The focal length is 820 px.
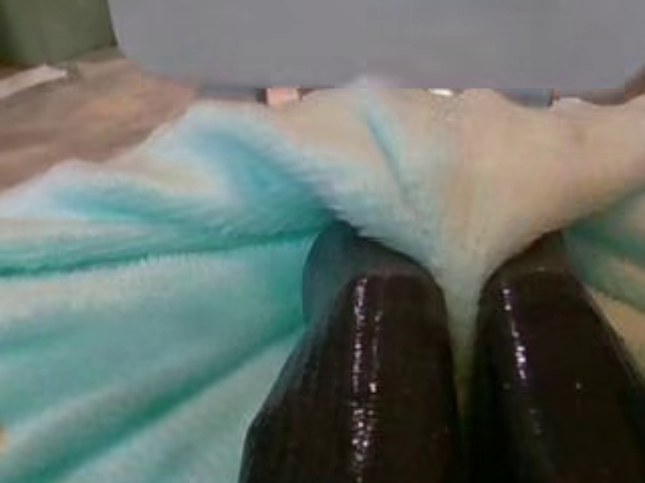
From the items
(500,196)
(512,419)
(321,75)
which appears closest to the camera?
(512,419)

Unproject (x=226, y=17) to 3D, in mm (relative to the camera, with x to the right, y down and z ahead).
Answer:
(-58, -137, 495)

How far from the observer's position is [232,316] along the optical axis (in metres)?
0.106

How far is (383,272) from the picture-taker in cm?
7.6

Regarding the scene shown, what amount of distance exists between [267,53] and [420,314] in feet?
1.450

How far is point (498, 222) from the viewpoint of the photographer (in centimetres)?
8.4

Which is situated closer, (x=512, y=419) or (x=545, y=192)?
(x=512, y=419)

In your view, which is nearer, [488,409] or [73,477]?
[488,409]

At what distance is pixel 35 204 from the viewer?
0.125 meters

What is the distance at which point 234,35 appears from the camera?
49.8 centimetres

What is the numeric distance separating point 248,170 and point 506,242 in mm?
36

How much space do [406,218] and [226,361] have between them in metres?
0.035

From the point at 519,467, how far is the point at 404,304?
0.64 inches

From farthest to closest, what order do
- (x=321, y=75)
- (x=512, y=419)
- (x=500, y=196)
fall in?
(x=321, y=75) → (x=500, y=196) → (x=512, y=419)

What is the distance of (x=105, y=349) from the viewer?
0.104 metres

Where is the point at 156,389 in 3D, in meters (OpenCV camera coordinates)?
(-0.020, 0.018, 0.104)

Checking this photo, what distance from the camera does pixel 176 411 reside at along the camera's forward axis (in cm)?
10.5

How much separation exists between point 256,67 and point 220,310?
0.412 meters

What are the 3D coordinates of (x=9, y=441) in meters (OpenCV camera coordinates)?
(-0.036, 0.023, 0.099)

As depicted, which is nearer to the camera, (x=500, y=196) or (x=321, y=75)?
(x=500, y=196)

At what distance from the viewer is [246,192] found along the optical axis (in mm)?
102

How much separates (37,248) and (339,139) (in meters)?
0.043

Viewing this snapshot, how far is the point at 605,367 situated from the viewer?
6.7cm
